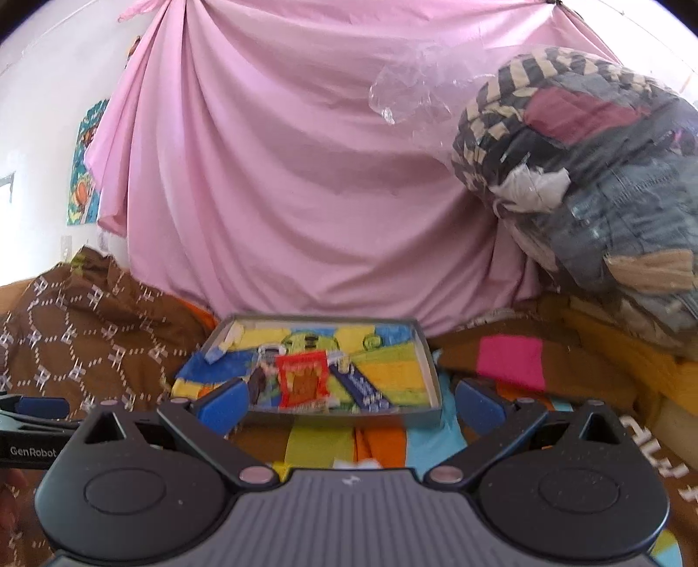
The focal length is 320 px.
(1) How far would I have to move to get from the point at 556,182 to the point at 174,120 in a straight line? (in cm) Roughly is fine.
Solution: 71
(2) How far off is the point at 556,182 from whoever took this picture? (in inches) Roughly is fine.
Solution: 12
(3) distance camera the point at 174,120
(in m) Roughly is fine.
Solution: 0.53
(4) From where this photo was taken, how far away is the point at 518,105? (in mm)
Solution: 310
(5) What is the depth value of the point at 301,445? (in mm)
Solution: 351
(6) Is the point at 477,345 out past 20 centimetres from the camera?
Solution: yes
